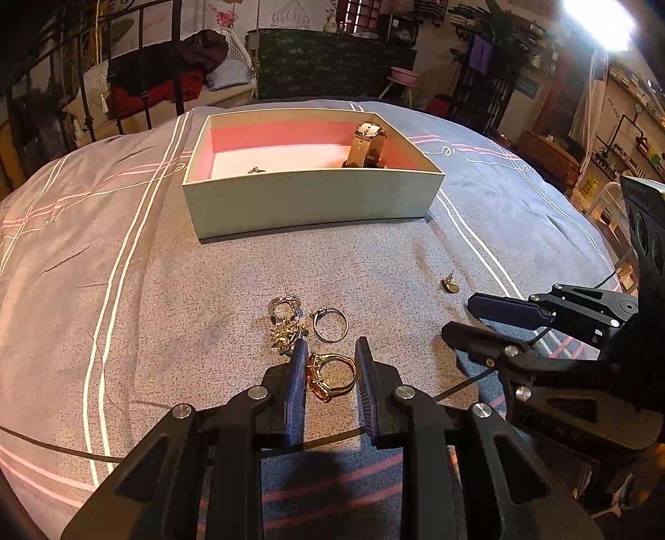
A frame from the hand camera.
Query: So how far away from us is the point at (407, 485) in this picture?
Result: 45 millimetres
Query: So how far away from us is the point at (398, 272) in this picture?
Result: 172 millimetres
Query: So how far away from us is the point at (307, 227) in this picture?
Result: 188 millimetres
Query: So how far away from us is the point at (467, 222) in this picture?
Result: 226 millimetres
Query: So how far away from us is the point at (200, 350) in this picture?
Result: 120 millimetres
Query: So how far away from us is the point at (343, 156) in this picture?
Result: 269 millimetres
